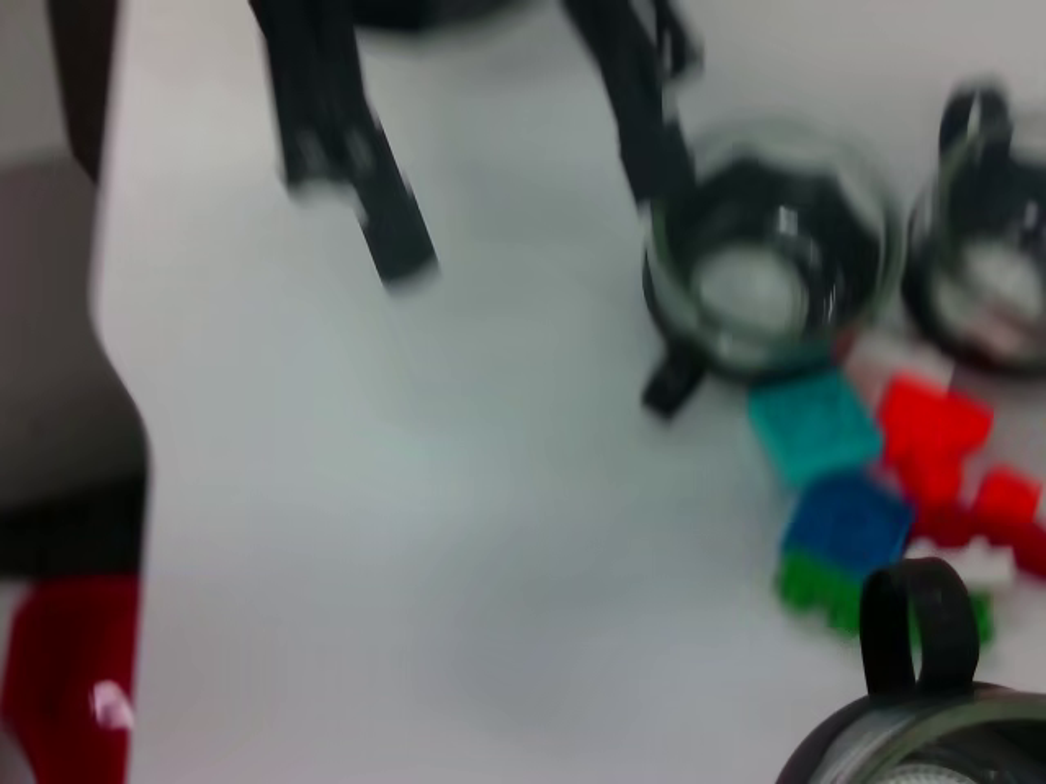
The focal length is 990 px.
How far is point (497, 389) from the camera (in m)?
0.333
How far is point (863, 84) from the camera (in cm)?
36.7
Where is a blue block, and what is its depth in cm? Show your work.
Location: (814, 428)
Endpoints: (763, 442), (863, 410)
Apparent size = √((863 - 763)² + (442 - 410)²) = 105 px
Real size ≈ 3.3 cm
Distance from the camera = focal length · real size / apparent size = 990 · 3.3 / 105 = 31.1 cm
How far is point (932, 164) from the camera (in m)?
0.357
